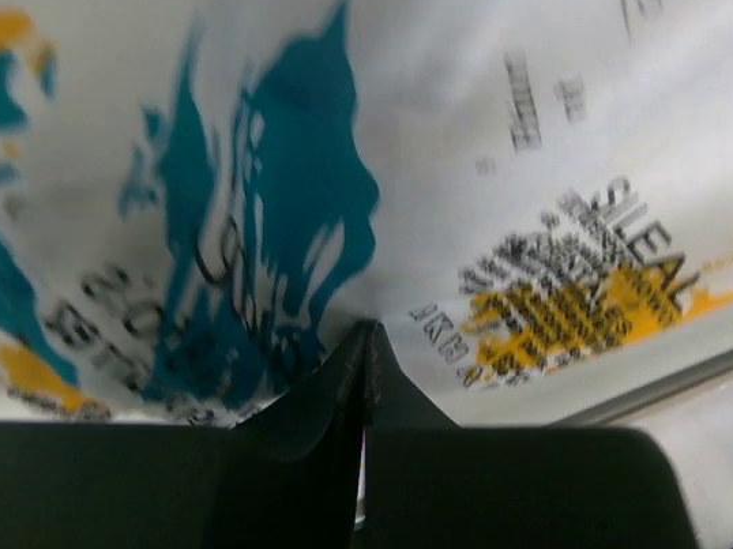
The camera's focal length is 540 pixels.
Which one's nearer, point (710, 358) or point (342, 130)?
Point (342, 130).
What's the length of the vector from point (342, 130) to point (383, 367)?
47 mm.
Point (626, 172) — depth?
112 mm.
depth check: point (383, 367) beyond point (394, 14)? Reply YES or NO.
YES.
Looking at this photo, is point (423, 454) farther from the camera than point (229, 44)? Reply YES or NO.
NO.
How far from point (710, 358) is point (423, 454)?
269 mm.
